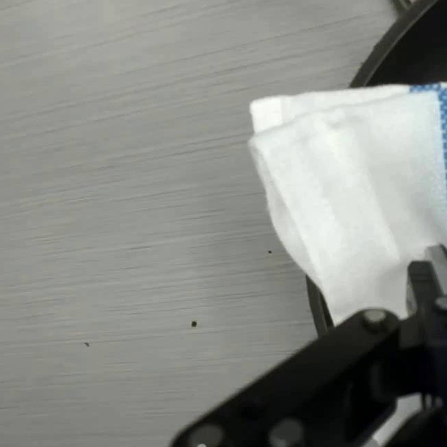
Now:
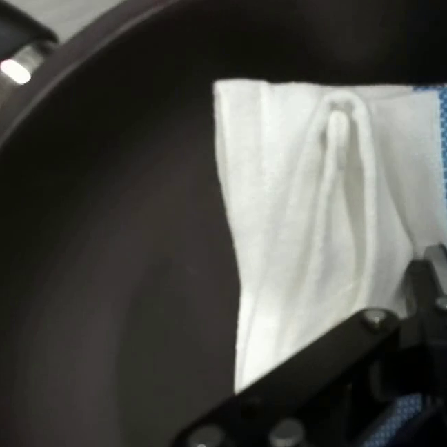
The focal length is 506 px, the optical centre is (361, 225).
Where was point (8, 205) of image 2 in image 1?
[414, 36]
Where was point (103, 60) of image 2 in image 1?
out of view
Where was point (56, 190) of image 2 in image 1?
[437, 31]
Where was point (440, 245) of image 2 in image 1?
moved
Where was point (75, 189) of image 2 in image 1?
[446, 33]
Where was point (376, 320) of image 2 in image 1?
on the gripper
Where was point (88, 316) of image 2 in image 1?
hidden
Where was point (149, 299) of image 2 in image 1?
out of view
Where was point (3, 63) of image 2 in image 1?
out of view
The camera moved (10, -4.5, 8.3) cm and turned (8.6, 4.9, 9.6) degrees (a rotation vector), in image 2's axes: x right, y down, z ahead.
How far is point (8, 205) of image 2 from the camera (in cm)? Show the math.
Match in image 1: (414, 36)
Lens distortion: small
Corrected for the turn = (414, 36) rotated by (-8.6, -4.9, -9.6) degrees = (345, 116)
Disparity in x = 345 − 8 = 337 px
Pixels from centre = 345 − 361 = -16 px
Depth = (focal length × move right − pixels from centre × move ahead) ÷ disparity = (506 × 10 − (-16) × 8.3) ÷ 337 = (5060 − (-132.8)) ÷ 337 = 5192.8 ÷ 337 = 15.4 cm
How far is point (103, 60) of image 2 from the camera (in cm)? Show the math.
Match in image 1: out of view, so can't triangulate
Depth ≈ 14.0 cm
